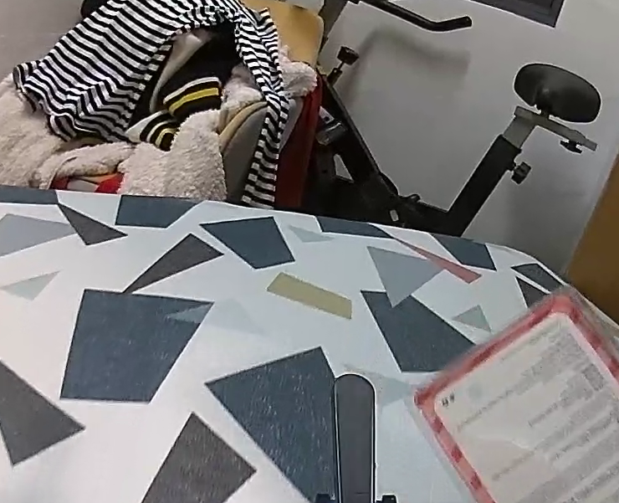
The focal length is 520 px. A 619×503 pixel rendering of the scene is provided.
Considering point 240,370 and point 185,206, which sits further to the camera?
point 185,206

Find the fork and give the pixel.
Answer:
[353,457]

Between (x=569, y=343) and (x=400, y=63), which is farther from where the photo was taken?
(x=400, y=63)

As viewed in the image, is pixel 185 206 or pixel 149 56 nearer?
pixel 185 206

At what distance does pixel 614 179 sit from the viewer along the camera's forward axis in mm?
741

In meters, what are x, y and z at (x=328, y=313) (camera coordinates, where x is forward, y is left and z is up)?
(0.482, -0.018, -0.058)

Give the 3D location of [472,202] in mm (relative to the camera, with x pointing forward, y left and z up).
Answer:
(1189, -382, 127)

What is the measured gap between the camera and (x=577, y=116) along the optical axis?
1022 mm

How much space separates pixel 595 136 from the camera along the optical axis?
1.229 meters

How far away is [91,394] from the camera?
0.315 metres

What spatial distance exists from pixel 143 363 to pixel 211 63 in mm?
710

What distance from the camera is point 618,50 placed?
1.145 metres

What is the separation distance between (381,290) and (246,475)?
12.18 inches

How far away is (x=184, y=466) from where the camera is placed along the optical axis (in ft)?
0.909

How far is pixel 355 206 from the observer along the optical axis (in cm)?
126.3

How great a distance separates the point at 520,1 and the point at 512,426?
1503 mm

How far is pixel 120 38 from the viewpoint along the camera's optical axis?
2.924ft

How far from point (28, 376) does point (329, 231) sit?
0.449m
